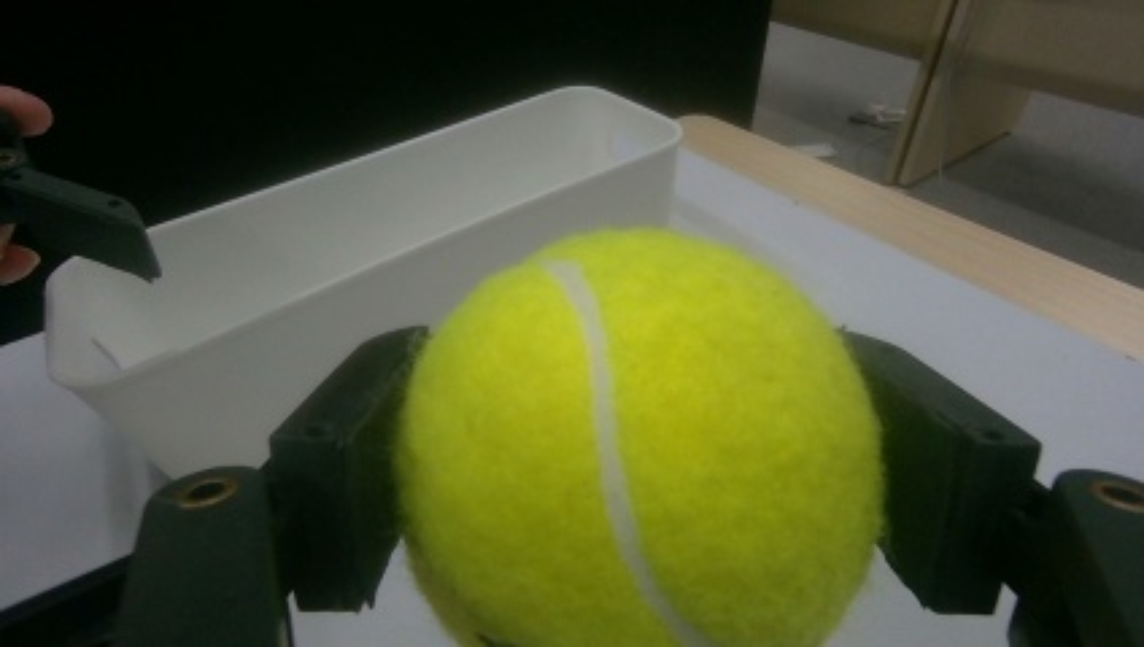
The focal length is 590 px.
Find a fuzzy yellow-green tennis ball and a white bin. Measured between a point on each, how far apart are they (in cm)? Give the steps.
Fuzzy yellow-green tennis ball: pixel (640, 459), depth ≈ 5.8 cm
White bin: pixel (503, 181), depth ≈ 35.0 cm
Gap in the image plane ≈ 10.9 cm
Depth gap = 35.0 - 5.8 = 29.2 cm
Straight-line distance = √(gap in the image plane² + depth gap²) = √(10.9² + 29.2²) = 31.2 cm
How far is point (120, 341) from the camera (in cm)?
26.0
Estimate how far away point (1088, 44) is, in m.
1.245
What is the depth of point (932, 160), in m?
1.685
